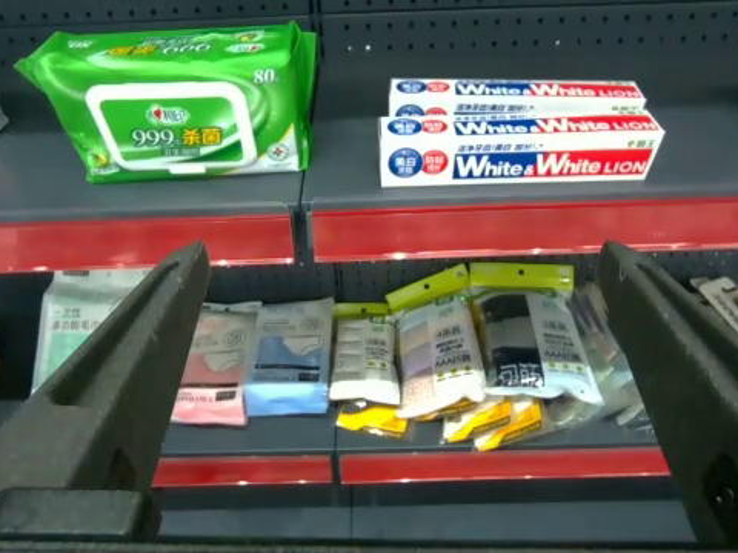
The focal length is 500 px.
The point at column 520, row 246 and the point at column 681, row 446: distance? Use millimetres.
Answer:
333 mm
The point at column 548, row 102 vs the point at column 681, row 446: is the first one farther from the camera? Return a boolean.
Answer:
true
The point at column 196, row 429 is how far from the camera? Use millimetres.
Answer:
735 mm
